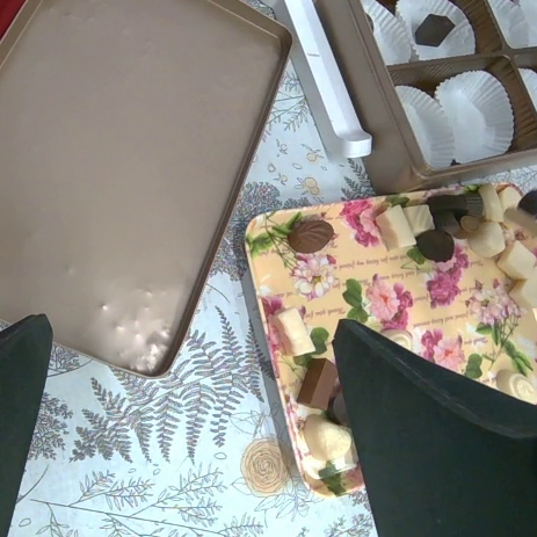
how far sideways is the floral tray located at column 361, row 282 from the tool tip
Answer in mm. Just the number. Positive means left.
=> -132
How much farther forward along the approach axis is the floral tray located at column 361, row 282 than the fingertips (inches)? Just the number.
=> 6.7
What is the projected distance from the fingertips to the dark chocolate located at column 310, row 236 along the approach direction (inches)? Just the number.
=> 7.3
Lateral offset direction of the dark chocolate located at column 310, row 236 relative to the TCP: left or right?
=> right
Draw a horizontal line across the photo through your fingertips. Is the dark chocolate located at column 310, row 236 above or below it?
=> above
